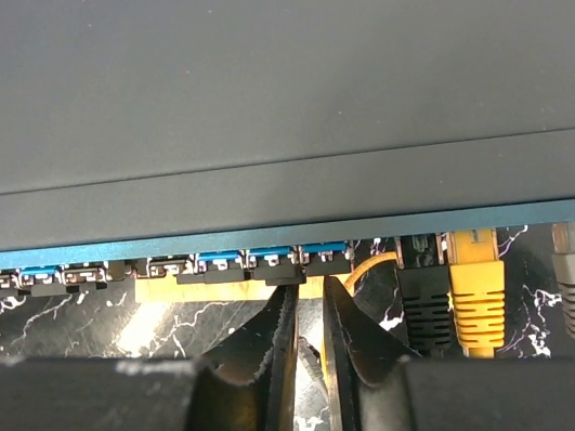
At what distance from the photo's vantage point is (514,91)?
9.6 cm

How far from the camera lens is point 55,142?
12.0 centimetres

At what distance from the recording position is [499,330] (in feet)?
0.344

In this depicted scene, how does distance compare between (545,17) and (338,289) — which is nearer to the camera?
(545,17)

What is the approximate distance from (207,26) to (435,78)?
0.199 feet

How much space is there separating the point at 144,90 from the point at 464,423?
110 millimetres

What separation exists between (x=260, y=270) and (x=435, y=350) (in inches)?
2.03

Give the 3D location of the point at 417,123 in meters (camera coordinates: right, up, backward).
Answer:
(0.031, 0.022, -0.100)

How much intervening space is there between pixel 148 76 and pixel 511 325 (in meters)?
0.395

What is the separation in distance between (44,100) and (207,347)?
0.282 ft

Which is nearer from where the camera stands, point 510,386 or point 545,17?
point 510,386

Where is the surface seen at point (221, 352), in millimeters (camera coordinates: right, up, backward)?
(-13, -27, -82)

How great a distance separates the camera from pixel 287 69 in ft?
0.355

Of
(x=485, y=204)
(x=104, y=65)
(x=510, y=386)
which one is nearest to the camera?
(x=510, y=386)

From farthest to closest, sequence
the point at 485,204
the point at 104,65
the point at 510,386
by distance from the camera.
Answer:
1. the point at 104,65
2. the point at 485,204
3. the point at 510,386

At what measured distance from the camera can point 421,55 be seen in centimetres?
10.2

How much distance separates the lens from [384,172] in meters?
0.101

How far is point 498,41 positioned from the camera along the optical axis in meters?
0.098

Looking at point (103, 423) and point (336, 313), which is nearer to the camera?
point (103, 423)

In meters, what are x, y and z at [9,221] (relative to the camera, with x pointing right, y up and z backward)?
(-0.076, -0.002, -0.121)

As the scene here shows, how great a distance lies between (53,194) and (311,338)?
0.337m

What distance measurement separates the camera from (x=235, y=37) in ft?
0.368

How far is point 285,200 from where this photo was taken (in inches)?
4.15
